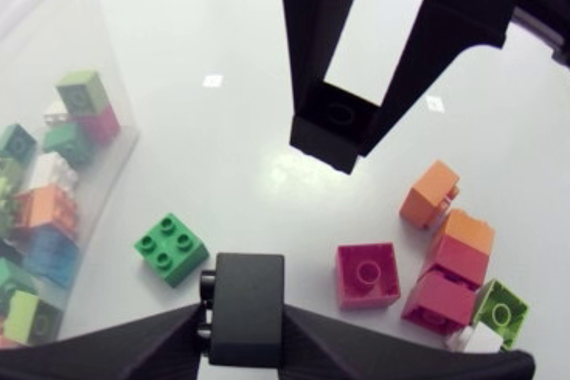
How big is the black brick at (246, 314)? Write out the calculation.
Actual span ≈ 3.4 cm
Edges: (244, 367), (249, 252)
Span in pixels = √((249 - 244)² + (367 - 252)²) = 115 px
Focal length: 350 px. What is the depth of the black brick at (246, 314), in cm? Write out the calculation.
Distance from the camera = focal length · actual span / span in pixels = 350 · 3.4 / 115 = 10.3 cm
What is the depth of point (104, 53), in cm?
20.4
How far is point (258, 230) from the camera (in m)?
0.222
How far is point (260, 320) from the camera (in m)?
0.096
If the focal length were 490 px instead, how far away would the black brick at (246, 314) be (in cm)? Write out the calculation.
Distance from the camera = focal length · actual span / span in pixels = 490 · 3.4 / 115 = 14.5 cm
